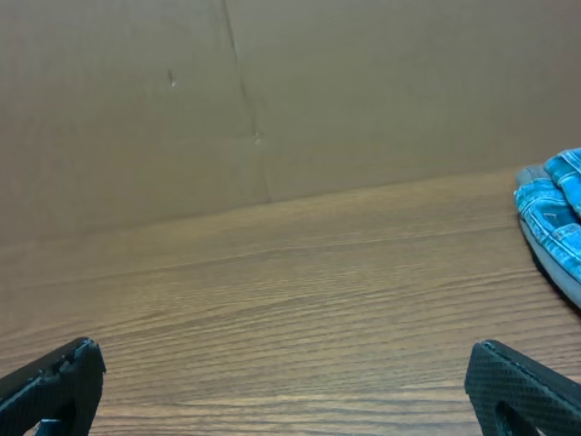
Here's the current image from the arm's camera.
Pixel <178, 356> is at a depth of 36.9 cm.
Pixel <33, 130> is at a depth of 61.0 cm.
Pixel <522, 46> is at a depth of 52.0 cm.
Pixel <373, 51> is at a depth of 53.4 cm.
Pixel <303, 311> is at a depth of 39.3 cm.
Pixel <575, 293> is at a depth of 31.6 cm.
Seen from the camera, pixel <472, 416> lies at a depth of 26.3 cm.
